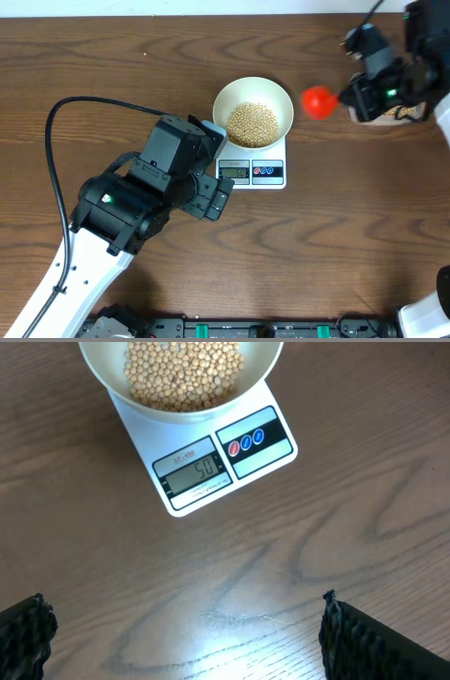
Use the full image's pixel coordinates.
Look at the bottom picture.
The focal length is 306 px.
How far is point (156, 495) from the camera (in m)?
0.327
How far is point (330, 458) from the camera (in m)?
0.335
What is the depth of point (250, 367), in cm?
27.3
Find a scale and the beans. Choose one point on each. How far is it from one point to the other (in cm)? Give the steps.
Scale: pixel (263, 458), depth: about 31.7 cm
Beans: pixel (184, 371), depth: about 29.1 cm
Difference in the image plane: about 11.4 cm
Depth difference = 31.7 - 29.1 = 2.6 cm
Distance = sqrt(difference in the image plane^2 + depth difference^2) = sqrt(11.4^2 + 2.6^2) = 11.7 cm
